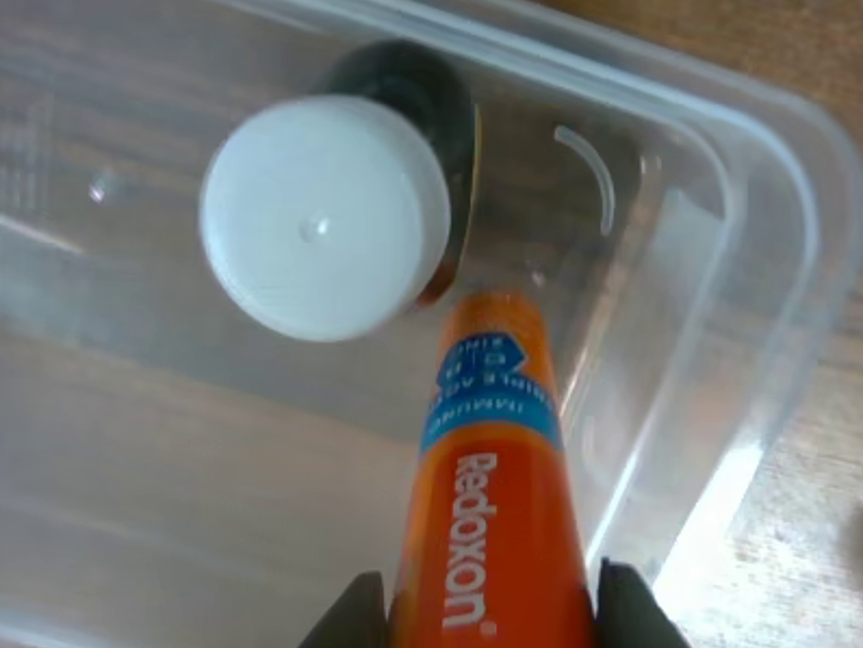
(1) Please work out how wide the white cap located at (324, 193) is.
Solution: about 3.1 cm
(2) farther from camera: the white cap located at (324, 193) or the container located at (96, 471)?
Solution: the container
